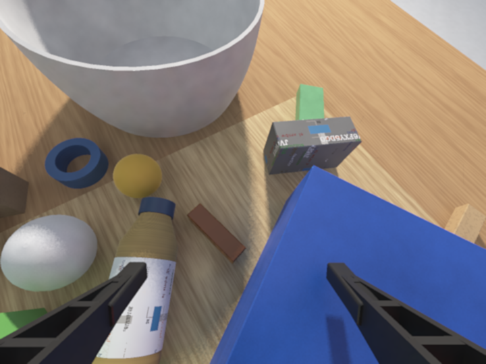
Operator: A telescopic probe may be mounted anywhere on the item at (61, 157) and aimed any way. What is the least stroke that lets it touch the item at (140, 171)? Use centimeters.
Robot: ~2.3 cm
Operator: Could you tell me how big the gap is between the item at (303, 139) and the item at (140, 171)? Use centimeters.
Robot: ~11.3 cm
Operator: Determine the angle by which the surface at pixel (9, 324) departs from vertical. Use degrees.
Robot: ~0°
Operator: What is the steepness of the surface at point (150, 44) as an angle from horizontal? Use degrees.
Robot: ~0°
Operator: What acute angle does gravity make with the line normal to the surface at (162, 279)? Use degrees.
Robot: ~53°
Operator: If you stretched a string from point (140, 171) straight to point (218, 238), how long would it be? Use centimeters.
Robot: ~9.1 cm
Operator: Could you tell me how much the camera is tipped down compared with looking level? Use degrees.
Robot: ~64°
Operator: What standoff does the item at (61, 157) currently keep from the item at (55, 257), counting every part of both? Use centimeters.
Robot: ~3.9 cm
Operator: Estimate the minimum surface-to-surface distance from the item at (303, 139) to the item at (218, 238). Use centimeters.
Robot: ~8.1 cm
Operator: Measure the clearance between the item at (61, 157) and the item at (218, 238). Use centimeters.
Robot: ~10.4 cm
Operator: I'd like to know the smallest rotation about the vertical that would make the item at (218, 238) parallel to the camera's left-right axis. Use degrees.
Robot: ~43°
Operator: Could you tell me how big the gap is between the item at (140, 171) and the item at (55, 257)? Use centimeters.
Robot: ~3.7 cm
